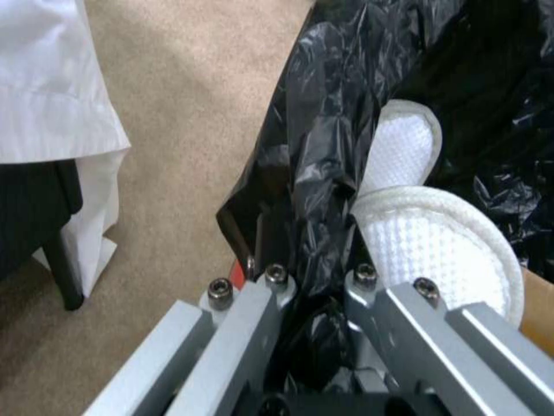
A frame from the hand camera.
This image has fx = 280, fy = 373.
the spot at (147, 233) range from camera: 55.5 cm
lens-to-spot at (148, 120) distance: 67.7 cm
the spot at (130, 171) distance from viewpoint: 60.1 cm
nearer of the spot at (397, 29) and the spot at (103, 256): the spot at (397, 29)
the spot at (206, 49) distance to camera: 88.1 cm
camera range to the spot at (154, 88): 73.2 cm
straight-line distance the spot at (397, 29) to the spot at (147, 233): 54.6 cm
point-to-point distance the spot at (103, 256)–the spot at (130, 171): 16.1 cm
